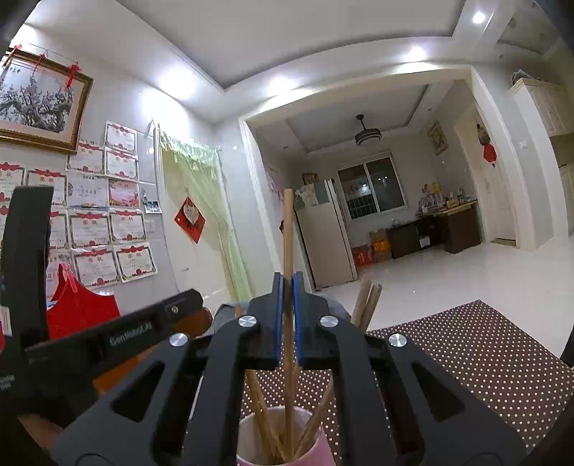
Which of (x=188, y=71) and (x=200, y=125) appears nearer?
(x=188, y=71)

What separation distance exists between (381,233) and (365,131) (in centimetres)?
211.4

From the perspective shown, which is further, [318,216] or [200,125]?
[318,216]

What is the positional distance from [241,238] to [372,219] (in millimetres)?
3143

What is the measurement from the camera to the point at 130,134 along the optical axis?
113.1 cm

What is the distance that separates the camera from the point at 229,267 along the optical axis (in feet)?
7.00

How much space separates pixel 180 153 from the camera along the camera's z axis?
1644mm

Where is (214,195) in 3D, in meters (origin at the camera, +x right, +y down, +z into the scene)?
(-0.710, -0.252, 2.074)

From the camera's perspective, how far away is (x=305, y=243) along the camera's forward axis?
11.702ft

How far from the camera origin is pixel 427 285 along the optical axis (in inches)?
81.43

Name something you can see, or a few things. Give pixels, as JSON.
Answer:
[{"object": "single chopstick", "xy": [288, 233]}, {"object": "pink cup", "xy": [248, 441]}]

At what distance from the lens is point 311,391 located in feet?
0.95

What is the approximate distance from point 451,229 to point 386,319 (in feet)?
6.57

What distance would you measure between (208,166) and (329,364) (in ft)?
7.31

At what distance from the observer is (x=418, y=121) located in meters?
3.51

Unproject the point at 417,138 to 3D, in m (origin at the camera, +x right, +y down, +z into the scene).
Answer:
(2.879, -1.826, 4.056)

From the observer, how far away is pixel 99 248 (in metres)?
0.81

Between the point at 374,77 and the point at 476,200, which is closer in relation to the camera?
the point at 374,77
